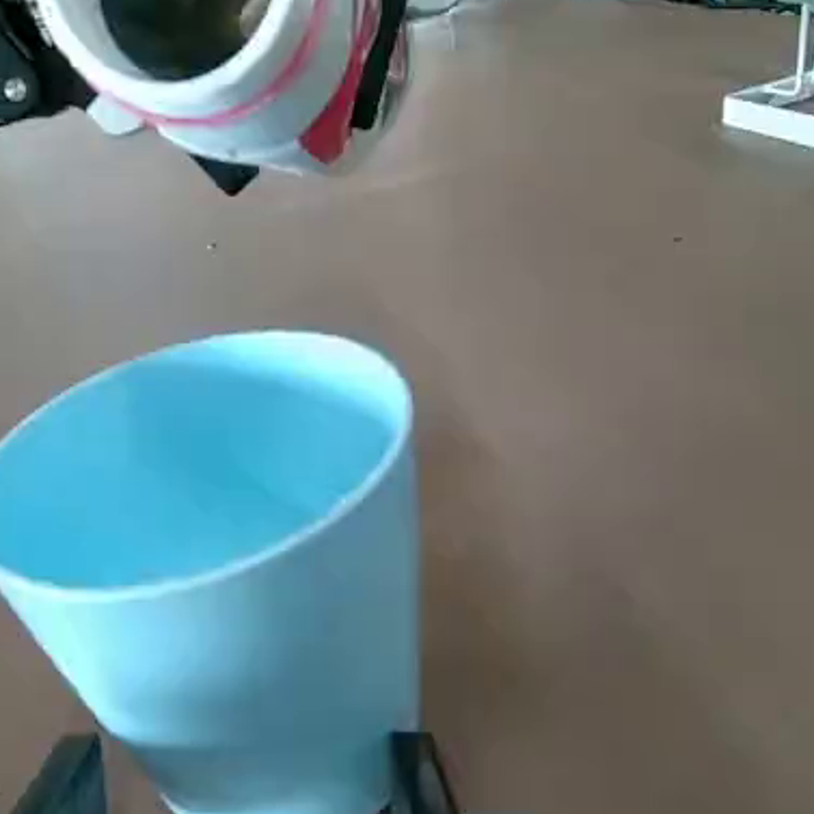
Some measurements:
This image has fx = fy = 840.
tool tip to the cup @ (219,594), in tool frame
[cm] No need to be exact.
0 cm to the left / 4 cm up / 4 cm back
